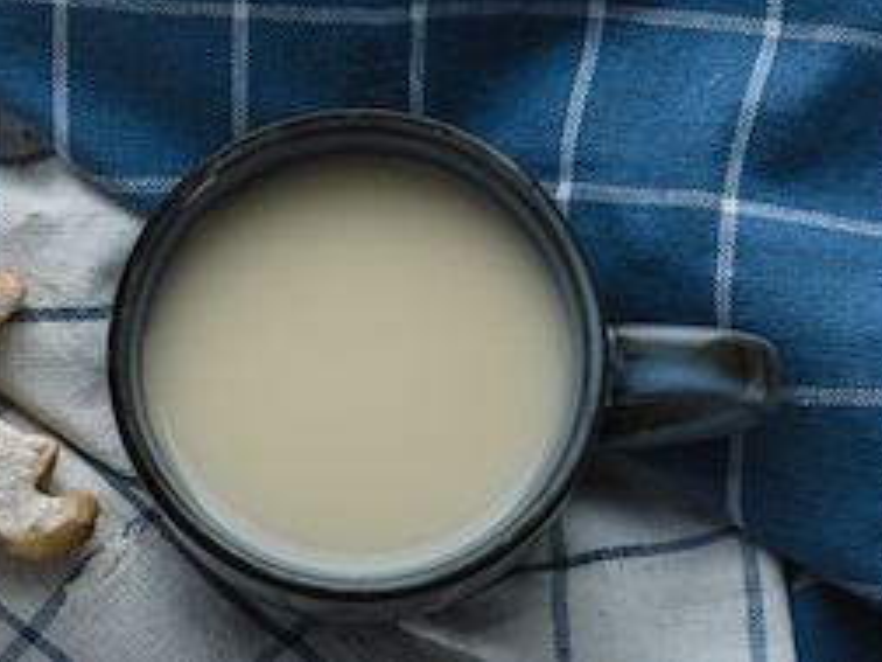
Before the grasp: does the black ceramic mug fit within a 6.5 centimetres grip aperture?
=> No
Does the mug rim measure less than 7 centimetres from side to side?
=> No
